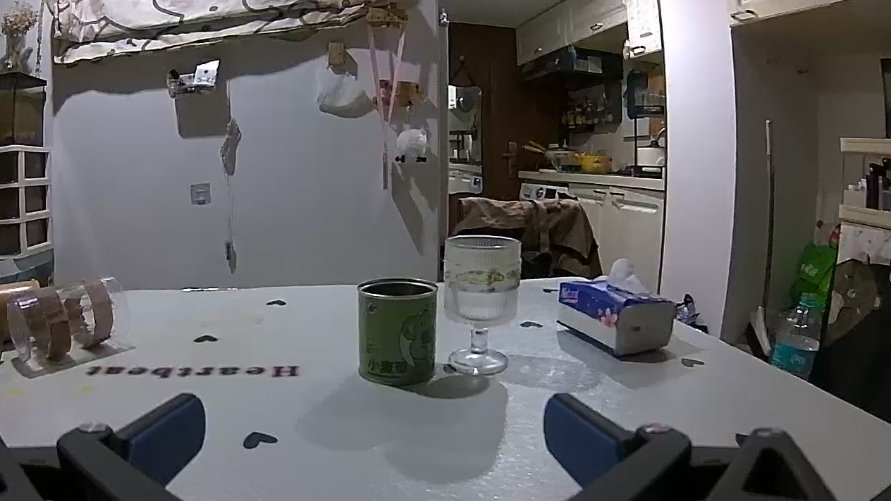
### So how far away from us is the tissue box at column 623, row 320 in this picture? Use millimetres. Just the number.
490

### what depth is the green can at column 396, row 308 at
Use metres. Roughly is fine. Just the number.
0.45

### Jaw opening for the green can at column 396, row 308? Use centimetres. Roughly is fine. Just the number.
7

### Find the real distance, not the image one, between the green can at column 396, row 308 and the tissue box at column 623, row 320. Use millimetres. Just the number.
237

